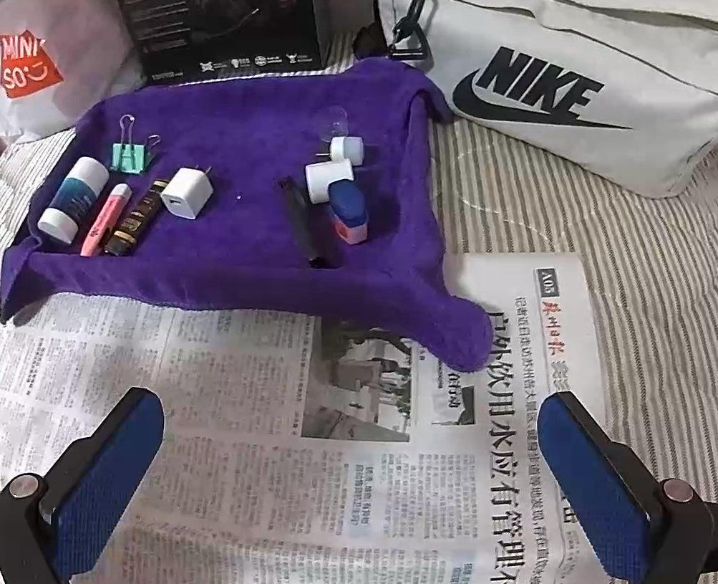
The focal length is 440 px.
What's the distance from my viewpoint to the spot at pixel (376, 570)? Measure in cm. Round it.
18 centimetres
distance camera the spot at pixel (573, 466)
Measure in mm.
88 millimetres
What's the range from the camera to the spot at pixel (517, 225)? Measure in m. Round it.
0.30 metres
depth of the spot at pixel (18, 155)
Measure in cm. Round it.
41 centimetres
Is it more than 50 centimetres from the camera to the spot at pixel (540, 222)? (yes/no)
no
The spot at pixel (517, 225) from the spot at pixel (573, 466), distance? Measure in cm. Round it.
24 centimetres
